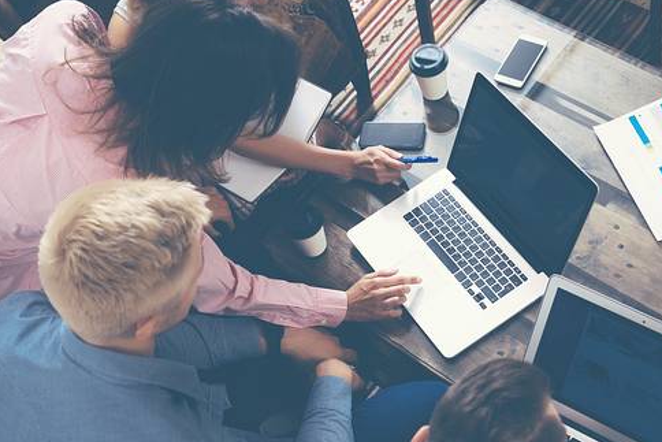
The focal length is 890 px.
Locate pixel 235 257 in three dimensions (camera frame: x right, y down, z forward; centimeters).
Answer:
(-25, 10, 240)

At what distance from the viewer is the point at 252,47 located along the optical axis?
5.43ft

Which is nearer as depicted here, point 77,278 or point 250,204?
point 77,278

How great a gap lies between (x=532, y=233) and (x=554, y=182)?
0.14 meters

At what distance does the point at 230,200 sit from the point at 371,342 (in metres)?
0.49

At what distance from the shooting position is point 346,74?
255 centimetres

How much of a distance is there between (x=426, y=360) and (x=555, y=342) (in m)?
0.27

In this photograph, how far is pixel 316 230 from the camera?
5.92ft

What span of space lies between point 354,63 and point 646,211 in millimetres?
1103

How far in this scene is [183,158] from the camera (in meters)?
1.73

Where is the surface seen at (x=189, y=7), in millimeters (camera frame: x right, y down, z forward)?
(-256, -388, 1656)

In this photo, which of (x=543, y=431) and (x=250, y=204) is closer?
(x=543, y=431)

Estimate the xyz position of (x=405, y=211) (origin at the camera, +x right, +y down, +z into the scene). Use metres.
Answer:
(0.16, -0.02, 1.87)

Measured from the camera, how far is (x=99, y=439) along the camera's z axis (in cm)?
138

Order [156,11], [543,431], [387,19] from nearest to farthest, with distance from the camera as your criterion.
[543,431], [156,11], [387,19]

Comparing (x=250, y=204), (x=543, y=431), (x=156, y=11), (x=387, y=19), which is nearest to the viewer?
(x=543, y=431)

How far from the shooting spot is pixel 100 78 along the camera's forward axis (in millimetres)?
1741

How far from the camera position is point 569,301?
1.49m

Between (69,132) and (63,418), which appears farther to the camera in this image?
(69,132)

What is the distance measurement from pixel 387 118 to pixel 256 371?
2.23 ft

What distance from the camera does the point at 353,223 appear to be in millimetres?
1895

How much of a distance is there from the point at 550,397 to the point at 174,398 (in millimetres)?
614

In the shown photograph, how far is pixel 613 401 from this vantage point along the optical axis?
4.91 ft
